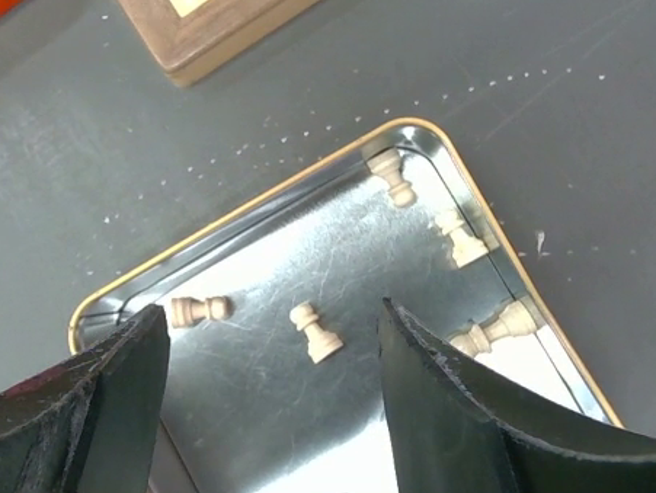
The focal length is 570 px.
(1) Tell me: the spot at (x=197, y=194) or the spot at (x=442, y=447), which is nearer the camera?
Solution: spot at (x=442, y=447)
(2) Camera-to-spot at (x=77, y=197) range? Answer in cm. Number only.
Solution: 29.5
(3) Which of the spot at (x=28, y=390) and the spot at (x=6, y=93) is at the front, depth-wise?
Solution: spot at (x=28, y=390)
